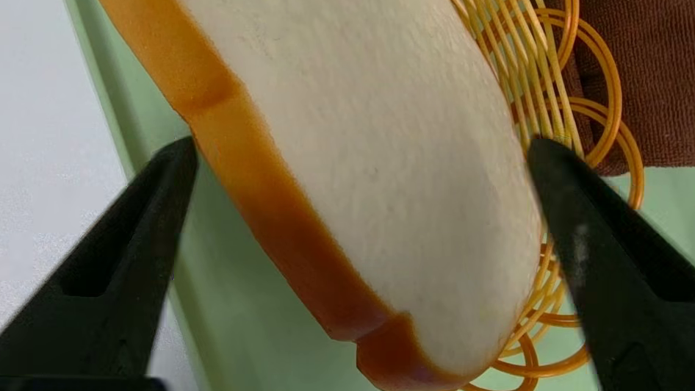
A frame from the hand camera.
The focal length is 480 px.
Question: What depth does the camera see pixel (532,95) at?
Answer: 0.166 m

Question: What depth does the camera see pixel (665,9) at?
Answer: 0.172 m

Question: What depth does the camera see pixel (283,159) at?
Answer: 0.093 m

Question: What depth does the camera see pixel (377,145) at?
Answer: 0.112 m

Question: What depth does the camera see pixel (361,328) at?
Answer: 0.110 m

